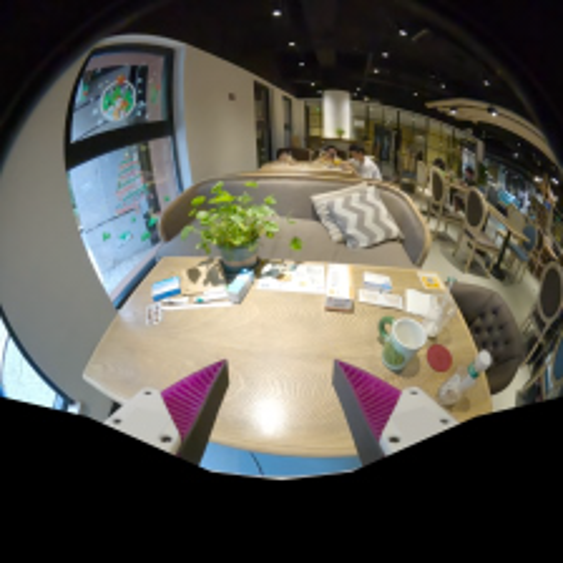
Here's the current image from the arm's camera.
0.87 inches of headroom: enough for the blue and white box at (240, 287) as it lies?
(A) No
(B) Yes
A
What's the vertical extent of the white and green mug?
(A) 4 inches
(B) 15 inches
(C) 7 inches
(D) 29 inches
A
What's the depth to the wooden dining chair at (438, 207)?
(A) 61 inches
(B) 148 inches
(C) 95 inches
C
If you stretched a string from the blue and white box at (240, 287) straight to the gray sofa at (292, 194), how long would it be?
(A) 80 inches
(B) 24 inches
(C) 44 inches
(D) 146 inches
C
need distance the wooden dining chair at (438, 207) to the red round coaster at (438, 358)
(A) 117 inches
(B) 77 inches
A
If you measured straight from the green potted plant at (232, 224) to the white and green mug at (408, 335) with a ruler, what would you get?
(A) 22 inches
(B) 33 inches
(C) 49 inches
A
